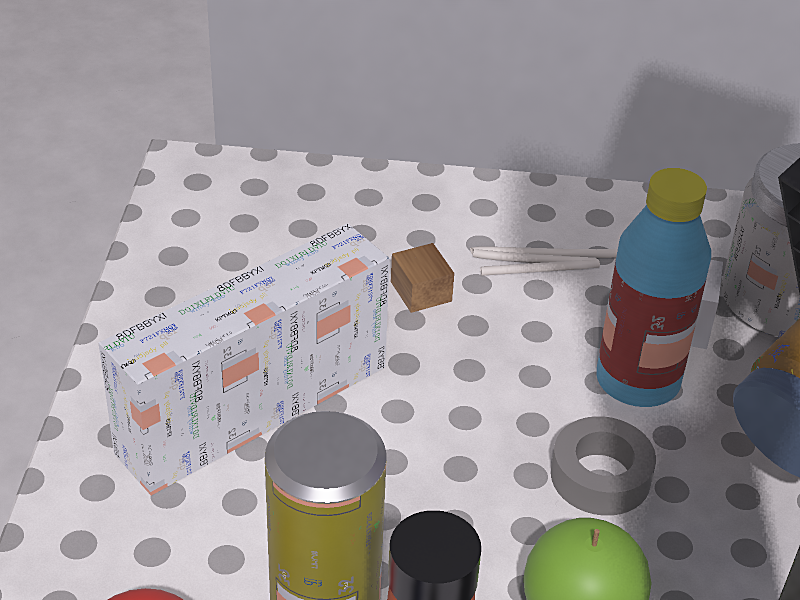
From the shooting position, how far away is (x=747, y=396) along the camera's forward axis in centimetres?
74.7

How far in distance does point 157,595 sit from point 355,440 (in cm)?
12.1

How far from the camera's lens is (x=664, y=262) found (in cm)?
77.9

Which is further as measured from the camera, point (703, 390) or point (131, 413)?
point (703, 390)

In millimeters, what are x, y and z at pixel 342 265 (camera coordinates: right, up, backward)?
(-31, 19, -800)

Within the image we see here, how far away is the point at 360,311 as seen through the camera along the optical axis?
81.7cm

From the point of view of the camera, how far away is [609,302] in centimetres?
82.7

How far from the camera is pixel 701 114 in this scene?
1256 millimetres

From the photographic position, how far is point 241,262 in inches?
36.61

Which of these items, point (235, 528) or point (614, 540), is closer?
point (614, 540)

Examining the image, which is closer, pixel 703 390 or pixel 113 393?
pixel 113 393

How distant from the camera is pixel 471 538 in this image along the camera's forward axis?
1.576 feet

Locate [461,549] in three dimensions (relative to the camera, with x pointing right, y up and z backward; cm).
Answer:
(2.0, -8.1, -47.7)

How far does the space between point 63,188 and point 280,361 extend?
128.3 centimetres

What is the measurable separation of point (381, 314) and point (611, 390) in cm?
14.2

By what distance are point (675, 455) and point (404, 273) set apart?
0.646ft

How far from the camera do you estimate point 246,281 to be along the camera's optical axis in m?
0.787
